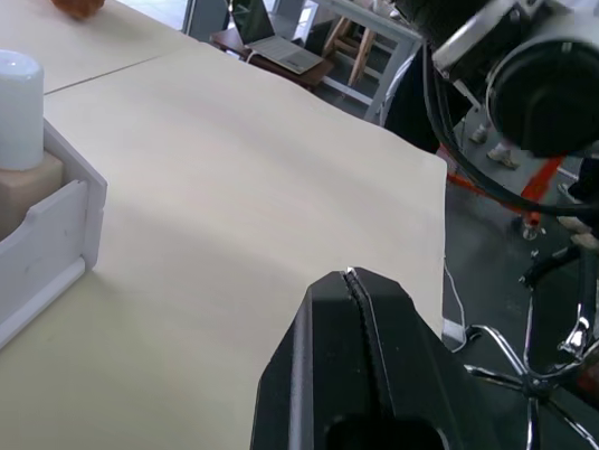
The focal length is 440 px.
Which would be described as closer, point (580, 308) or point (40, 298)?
point (40, 298)

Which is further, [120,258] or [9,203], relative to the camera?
[120,258]

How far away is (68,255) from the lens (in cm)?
24.1

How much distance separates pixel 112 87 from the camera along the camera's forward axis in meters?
0.48

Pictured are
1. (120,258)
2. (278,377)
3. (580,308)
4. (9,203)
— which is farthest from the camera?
(580,308)

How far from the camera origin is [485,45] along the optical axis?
235 millimetres

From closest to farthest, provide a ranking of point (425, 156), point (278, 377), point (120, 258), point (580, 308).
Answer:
point (278, 377) < point (120, 258) < point (425, 156) < point (580, 308)

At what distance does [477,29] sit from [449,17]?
1.8 cm

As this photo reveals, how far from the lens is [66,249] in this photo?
23.5 centimetres

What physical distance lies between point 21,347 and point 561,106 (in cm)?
30.8

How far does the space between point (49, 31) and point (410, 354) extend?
1.993 feet

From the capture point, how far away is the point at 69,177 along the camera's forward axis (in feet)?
0.74

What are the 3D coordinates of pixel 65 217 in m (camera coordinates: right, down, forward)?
(-0.117, -0.004, 0.221)

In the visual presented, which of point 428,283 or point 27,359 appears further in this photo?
point 428,283

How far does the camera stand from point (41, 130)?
202mm

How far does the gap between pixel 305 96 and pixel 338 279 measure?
1.996 feet

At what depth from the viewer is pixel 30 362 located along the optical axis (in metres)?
0.22

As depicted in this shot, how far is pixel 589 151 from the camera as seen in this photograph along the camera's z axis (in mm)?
249

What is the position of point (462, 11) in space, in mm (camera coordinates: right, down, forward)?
(88, -115, 237)

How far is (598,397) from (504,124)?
2.961 feet

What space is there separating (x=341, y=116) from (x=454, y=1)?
416mm

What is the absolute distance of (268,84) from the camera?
64.3 centimetres

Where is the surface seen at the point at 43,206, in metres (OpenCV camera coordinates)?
(-0.118, -0.009, 0.203)
